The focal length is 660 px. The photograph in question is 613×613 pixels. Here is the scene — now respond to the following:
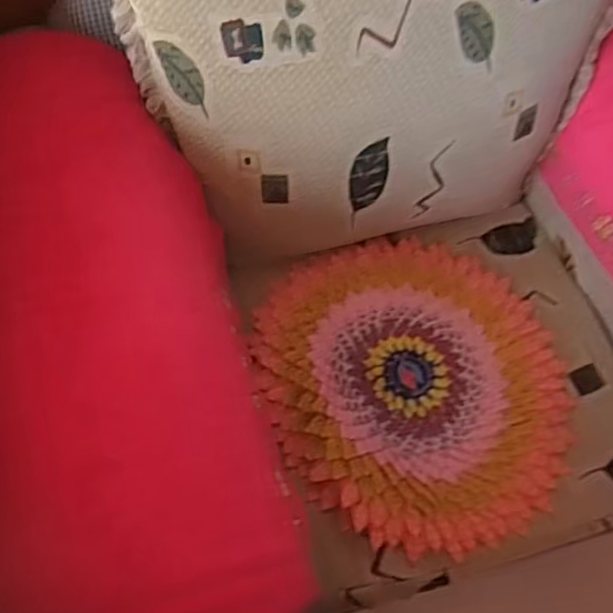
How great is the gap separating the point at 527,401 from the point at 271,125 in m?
0.496

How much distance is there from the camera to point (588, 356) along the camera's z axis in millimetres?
956

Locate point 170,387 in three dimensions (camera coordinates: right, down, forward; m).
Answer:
(-0.134, 0.078, 0.642)

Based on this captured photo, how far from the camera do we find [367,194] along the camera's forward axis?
87.9 cm

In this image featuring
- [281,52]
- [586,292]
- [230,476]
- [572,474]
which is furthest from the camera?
[586,292]

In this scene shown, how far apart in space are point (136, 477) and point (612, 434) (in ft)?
2.088

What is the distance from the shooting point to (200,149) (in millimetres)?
792

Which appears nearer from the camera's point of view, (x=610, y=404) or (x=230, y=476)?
(x=230, y=476)

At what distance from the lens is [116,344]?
63.5cm

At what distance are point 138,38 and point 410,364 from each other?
542 millimetres

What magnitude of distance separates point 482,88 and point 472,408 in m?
0.411

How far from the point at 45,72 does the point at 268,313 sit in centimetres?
42.8

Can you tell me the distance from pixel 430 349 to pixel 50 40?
62.0 cm

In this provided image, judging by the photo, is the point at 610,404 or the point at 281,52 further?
the point at 610,404

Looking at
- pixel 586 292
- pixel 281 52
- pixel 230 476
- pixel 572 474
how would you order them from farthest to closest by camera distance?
pixel 586 292, pixel 572 474, pixel 281 52, pixel 230 476

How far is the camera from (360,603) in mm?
818

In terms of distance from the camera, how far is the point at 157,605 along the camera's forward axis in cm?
59.9

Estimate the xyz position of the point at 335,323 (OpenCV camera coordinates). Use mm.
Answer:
(38, 22, 932)

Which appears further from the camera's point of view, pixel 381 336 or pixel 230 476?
pixel 381 336

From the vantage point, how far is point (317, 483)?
83.7 cm

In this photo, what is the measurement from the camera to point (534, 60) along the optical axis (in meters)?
0.831

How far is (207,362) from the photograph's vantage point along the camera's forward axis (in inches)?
26.72

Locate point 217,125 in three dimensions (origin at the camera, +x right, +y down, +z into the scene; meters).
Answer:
(-0.107, -0.217, 0.771)
